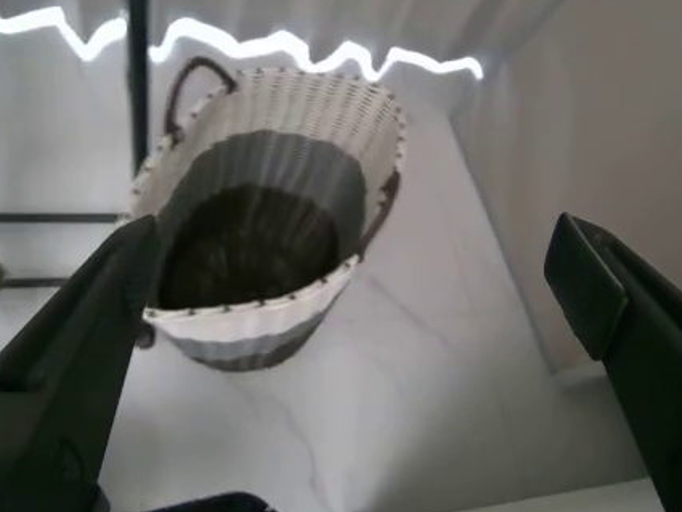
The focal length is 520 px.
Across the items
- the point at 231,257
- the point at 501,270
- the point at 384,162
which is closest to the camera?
the point at 384,162

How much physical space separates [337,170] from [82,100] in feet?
2.215

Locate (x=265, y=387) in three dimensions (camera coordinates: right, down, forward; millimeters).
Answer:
(-159, 276, 1088)

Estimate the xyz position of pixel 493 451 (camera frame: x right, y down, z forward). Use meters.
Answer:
(0.337, 0.433, 1.167)

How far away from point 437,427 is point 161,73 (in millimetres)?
1117

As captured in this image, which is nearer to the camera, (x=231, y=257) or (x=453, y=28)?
(x=231, y=257)

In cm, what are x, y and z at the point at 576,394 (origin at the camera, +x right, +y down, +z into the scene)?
(57.9, 33.9, 130.0)

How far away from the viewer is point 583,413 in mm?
1284

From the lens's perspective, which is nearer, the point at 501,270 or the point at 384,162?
the point at 384,162

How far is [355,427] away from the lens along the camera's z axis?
42.98 inches

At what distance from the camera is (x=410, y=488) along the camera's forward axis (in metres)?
1.071

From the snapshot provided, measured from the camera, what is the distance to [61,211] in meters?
1.081

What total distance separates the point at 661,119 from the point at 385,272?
663 mm

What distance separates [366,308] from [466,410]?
316 millimetres

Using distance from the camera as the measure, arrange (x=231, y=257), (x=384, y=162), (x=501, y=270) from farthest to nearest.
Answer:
(x=501, y=270) → (x=231, y=257) → (x=384, y=162)

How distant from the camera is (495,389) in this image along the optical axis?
1.227 meters

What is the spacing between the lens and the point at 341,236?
111.7 cm

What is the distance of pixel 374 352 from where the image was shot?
117.8 cm

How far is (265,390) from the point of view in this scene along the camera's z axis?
1085 millimetres

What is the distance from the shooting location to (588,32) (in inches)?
49.05

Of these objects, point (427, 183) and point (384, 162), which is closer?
point (384, 162)

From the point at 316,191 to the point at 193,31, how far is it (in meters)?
0.656

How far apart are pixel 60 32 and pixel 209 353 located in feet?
3.196
